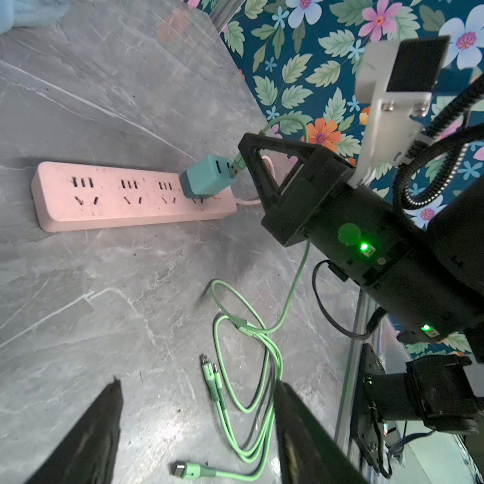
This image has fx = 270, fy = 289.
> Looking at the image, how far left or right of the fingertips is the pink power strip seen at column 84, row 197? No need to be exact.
From here, 9 cm left.
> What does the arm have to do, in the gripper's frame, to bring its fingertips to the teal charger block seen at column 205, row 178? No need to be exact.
I'd say 0 cm right, 2 cm up and 21 cm forward.
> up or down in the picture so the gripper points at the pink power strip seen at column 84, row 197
Nudge it up.
